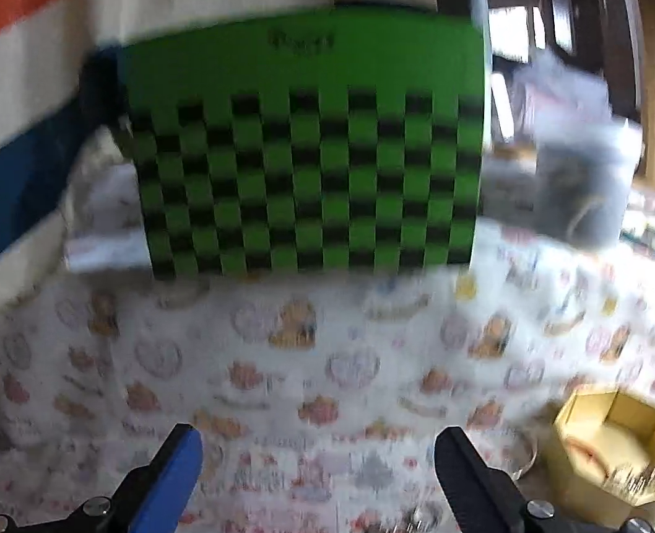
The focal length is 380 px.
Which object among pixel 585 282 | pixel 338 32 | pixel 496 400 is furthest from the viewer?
pixel 496 400

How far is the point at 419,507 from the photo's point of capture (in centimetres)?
19.9

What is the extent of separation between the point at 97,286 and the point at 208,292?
7.9 cm

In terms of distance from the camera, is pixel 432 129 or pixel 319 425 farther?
pixel 319 425

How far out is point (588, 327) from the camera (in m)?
0.24

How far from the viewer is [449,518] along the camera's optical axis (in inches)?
7.42

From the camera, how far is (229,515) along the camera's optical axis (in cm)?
18.8

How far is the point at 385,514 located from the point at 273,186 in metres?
0.20

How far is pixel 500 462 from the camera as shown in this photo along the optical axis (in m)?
0.23

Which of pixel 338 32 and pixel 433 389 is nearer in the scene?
pixel 338 32

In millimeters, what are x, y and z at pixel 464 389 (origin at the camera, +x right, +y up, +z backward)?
(100, -86, -251)

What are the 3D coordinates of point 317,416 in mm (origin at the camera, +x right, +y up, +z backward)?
(-7, -106, -255)

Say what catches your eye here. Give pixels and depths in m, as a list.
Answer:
- gold octagonal box (621,462): 0.203 m

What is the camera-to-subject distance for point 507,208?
314 mm

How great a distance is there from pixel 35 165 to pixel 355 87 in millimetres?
197

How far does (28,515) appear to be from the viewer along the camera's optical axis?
0.16 meters

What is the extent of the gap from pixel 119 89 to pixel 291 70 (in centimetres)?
9.6

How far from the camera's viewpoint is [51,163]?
0.19 meters
